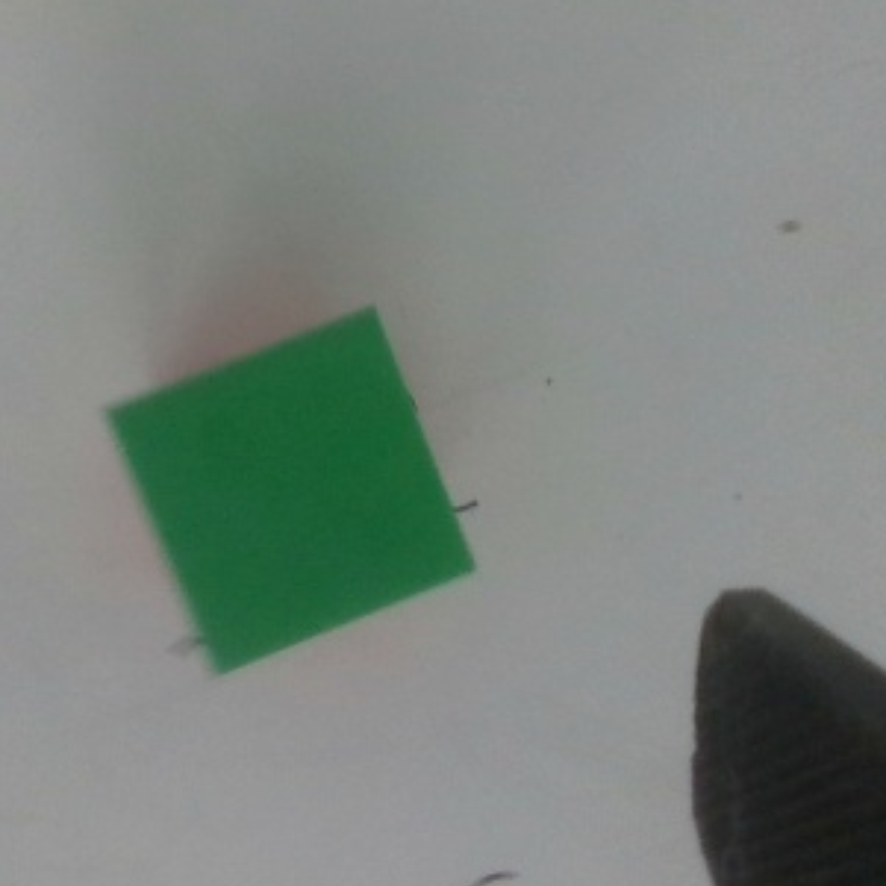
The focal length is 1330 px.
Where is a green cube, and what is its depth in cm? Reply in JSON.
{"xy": [278, 457], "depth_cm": 20.7}
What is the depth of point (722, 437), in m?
0.328
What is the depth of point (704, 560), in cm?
32.7
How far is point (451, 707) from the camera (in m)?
0.323
